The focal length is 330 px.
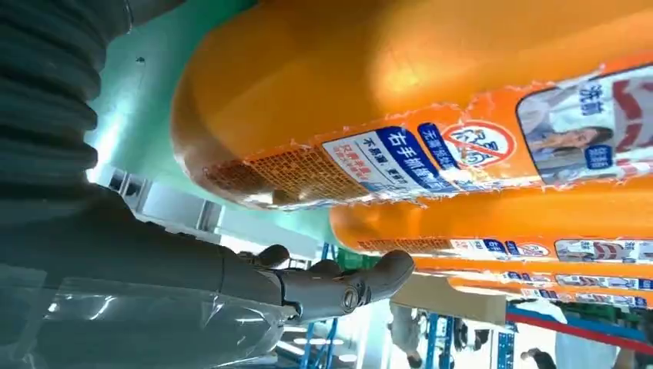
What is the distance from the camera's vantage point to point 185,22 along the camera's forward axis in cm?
15.3
